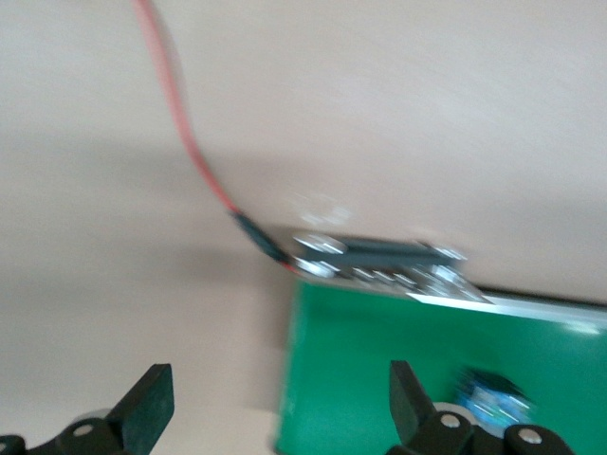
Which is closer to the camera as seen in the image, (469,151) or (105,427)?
(105,427)

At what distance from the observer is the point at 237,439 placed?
1.211 feet

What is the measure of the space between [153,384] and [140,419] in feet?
0.041

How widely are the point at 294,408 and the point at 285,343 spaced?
0.069 m

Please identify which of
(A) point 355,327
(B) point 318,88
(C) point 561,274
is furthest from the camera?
(C) point 561,274

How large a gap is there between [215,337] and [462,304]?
21.4cm

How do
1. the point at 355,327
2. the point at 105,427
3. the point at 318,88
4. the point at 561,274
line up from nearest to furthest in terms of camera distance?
the point at 105,427 → the point at 355,327 → the point at 318,88 → the point at 561,274

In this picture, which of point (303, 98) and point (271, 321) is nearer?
point (303, 98)

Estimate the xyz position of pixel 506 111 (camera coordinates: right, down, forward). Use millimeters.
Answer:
(154, -93, 281)

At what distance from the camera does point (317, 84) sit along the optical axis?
278 millimetres

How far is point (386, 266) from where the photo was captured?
0.261 m

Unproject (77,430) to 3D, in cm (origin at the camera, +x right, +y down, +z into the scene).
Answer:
(-6.4, 5.6, 10.1)

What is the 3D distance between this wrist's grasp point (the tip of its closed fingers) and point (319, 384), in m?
0.119

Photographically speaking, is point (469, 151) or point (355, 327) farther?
point (469, 151)

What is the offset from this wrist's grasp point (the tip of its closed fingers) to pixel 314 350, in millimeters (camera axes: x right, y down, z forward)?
(16, 23, 99)

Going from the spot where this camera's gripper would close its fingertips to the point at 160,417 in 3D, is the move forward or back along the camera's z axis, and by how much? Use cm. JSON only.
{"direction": "back", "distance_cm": 2.8}

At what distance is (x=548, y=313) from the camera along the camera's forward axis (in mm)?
256

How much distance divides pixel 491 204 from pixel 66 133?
34.7 centimetres

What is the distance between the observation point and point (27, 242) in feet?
1.029

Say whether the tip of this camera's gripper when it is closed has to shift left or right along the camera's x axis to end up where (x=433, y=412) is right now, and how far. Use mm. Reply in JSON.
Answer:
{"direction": "right", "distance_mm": 50}

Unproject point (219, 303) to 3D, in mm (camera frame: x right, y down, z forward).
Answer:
(-78, 65, 328)

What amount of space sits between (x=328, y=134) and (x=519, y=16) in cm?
16.0

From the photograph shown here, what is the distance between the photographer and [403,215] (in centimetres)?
30.4

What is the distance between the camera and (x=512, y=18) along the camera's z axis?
26.4cm

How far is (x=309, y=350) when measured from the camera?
26.3 centimetres

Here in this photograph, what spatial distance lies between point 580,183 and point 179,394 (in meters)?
0.403

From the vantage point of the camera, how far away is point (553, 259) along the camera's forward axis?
1.027ft
